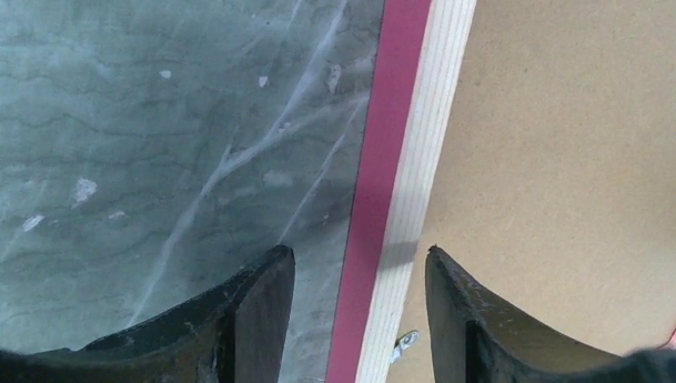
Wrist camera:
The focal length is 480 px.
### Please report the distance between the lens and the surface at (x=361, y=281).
16 cm

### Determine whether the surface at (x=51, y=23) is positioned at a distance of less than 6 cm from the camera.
no

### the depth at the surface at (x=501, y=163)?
17 cm

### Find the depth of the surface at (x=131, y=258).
13 cm

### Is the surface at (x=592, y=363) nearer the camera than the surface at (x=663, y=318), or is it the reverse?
the surface at (x=592, y=363)

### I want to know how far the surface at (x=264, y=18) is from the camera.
12 cm

